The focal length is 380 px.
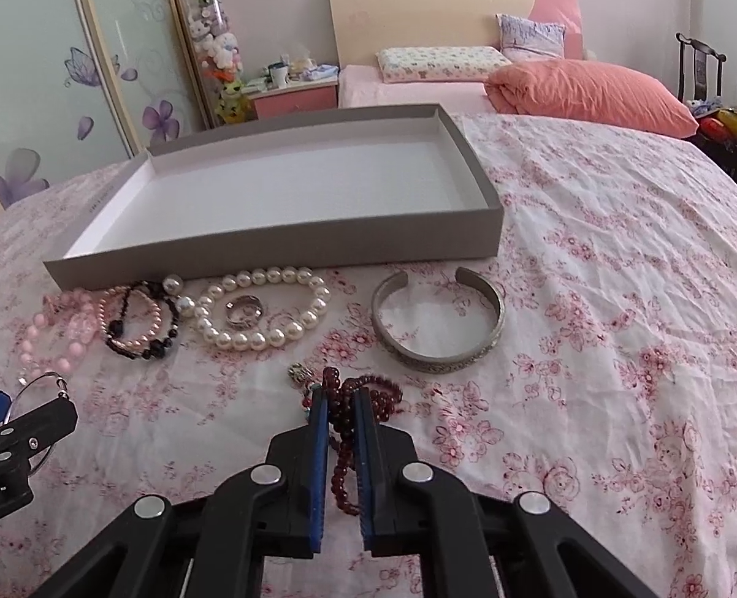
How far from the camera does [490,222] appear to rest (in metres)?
0.19

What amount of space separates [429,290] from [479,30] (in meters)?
2.16

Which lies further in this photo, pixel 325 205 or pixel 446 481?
pixel 325 205

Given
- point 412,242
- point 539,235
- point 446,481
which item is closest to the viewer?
point 446,481

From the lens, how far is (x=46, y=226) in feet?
1.09

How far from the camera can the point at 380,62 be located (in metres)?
1.63

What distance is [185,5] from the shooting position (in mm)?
1413

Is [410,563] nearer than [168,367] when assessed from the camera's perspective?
Yes

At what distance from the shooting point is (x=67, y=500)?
0.12 meters

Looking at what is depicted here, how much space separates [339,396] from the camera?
0.12 m

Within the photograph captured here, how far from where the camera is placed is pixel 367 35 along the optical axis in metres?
1.69

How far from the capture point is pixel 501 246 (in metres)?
0.22

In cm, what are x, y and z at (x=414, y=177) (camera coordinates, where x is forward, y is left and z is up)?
(28.5, -3.7, 9.5)

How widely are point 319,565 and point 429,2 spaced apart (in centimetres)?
225.4

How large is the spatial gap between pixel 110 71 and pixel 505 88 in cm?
152.6

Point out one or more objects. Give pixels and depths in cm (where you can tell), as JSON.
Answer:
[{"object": "white pearl bracelet", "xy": [262, 309]}, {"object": "dark red bead bracelet", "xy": [345, 429]}, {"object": "empty grey tray", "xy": [281, 257], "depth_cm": 21.0}, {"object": "silver cuff", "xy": [437, 321], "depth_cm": 18.4}, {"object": "orange pillow", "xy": [587, 92], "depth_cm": 86.9}]

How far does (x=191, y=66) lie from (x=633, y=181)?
2307 millimetres

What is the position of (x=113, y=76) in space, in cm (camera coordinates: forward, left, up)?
(108.2, 102.2, 92.8)
